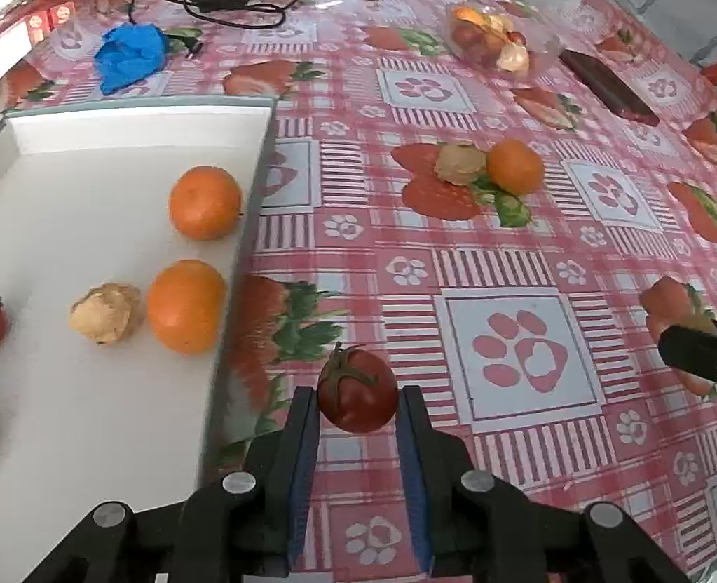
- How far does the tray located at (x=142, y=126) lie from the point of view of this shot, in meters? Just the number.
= 0.236
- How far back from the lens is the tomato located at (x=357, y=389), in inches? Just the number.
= 4.2
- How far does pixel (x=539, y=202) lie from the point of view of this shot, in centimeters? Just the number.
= 25.6
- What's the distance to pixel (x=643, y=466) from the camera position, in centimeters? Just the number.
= 15.4
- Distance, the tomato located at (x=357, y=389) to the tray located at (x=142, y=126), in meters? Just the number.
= 0.230
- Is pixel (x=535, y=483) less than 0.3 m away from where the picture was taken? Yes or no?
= yes
